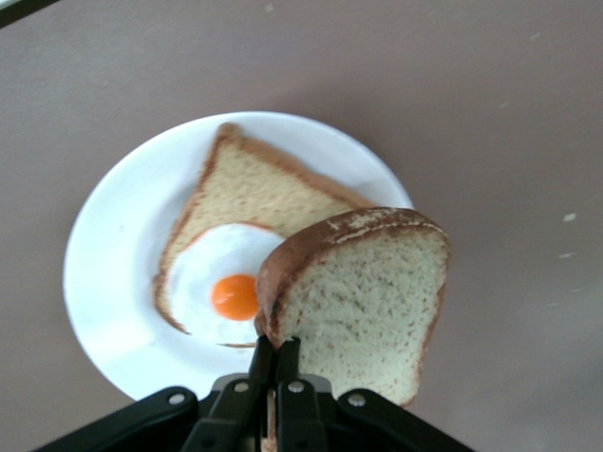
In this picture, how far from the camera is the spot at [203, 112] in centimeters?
22.4cm
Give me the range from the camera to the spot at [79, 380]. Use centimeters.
26.7cm
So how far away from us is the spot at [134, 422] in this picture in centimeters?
9.9cm
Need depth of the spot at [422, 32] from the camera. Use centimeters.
23.3cm
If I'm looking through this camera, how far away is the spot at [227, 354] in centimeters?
26.7cm
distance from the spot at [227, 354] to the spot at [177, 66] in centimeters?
19.5cm
